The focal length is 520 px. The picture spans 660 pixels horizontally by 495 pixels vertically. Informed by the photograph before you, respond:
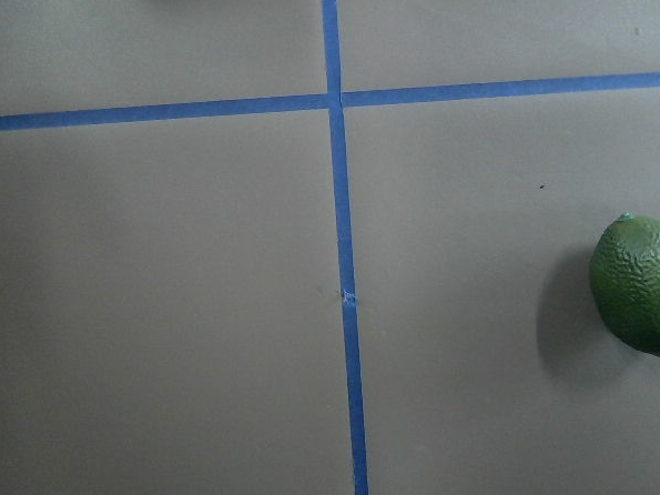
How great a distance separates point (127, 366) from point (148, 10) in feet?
0.783

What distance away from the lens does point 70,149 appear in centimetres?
34.8

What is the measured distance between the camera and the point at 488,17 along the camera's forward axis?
13.47 inches

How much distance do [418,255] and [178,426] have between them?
203 mm

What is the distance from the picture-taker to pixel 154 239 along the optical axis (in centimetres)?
35.0

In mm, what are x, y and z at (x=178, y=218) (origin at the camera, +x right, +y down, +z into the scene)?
(-102, -20, 349)

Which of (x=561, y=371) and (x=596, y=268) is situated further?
(x=561, y=371)

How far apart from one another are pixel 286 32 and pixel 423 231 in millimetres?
160

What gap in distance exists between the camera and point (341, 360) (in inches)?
13.89

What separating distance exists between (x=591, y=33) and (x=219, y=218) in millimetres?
277

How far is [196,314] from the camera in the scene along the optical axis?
0.352 meters

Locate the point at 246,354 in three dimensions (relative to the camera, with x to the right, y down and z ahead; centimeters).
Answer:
(-5.7, 7.3, 35.3)

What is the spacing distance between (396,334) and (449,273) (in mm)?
55

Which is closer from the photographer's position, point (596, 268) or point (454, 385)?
point (596, 268)

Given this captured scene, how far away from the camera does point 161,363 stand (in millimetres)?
353

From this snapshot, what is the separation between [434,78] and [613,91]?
0.396ft

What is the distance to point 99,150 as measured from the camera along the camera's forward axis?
0.348 meters

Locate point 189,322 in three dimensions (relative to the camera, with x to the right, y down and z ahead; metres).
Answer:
(-0.096, 0.051, 0.352)

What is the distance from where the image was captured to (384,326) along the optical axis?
13.85 inches

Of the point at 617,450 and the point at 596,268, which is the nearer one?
the point at 596,268

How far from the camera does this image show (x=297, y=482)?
0.356 metres
